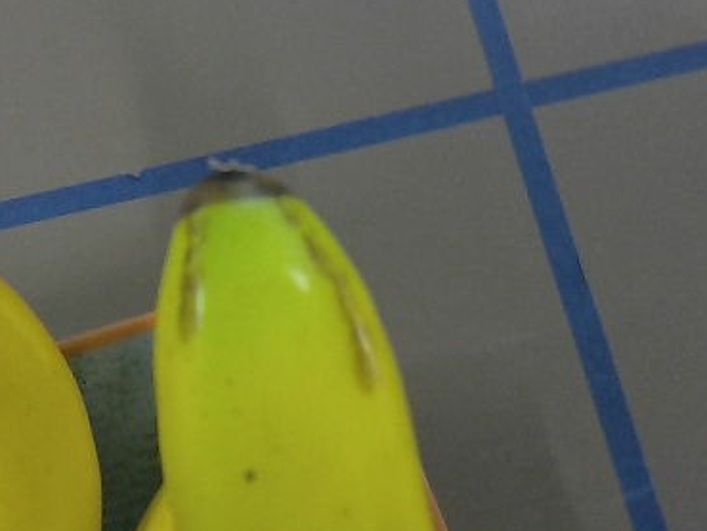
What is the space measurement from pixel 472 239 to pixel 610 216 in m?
0.047

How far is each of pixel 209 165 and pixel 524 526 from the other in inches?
6.20

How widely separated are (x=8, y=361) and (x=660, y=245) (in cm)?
21.6

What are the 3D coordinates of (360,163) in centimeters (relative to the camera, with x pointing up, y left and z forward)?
(3.6, -0.2, 31.0)

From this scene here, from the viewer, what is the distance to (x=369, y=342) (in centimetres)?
18.0

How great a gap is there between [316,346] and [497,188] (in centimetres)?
16.0

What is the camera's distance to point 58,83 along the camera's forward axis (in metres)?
0.308

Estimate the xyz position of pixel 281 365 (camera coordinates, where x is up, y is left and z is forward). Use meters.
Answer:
(-0.018, 0.013, 0.162)

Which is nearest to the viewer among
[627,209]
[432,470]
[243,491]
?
[243,491]

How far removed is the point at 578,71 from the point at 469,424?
0.424 ft

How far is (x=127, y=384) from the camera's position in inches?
9.30

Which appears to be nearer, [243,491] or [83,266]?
[243,491]

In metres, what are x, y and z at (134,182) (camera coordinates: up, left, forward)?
(0.029, 0.076, 0.303)

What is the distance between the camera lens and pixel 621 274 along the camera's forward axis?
30.8 centimetres

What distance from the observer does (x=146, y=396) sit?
0.780 ft

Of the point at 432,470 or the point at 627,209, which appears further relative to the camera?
the point at 627,209

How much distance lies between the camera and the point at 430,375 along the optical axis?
11.71 inches

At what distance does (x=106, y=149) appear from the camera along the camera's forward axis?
30.5 cm

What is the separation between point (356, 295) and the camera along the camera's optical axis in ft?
0.621

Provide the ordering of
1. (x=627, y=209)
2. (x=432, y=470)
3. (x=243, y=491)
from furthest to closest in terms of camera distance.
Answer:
(x=627, y=209) > (x=432, y=470) > (x=243, y=491)

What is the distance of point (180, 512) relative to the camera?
0.164 m

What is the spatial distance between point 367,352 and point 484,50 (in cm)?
17.6

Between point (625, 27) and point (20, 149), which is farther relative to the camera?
point (625, 27)
